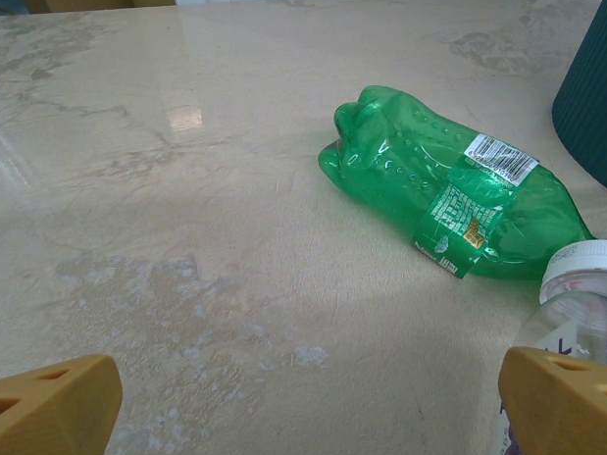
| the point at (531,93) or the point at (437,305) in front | The point at (437,305). |
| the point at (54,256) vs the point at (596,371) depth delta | 126 millimeters. |
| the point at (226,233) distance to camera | 210 millimeters. |
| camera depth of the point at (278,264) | 198 millimeters. |
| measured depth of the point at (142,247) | 204 millimeters. |
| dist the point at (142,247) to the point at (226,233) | 45 millimeters. |
